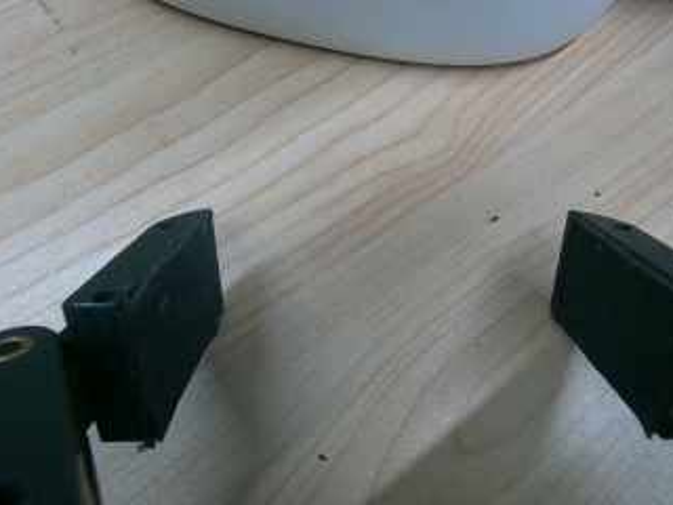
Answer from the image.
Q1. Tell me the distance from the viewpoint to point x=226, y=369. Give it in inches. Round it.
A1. 4 inches

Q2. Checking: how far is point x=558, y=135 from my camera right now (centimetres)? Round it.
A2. 12 centimetres

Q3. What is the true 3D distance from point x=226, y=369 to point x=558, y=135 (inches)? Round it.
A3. 4 inches

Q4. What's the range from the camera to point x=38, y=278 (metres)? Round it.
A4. 0.11 metres

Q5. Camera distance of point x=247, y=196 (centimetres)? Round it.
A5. 11 centimetres

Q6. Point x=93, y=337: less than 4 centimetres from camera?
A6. no

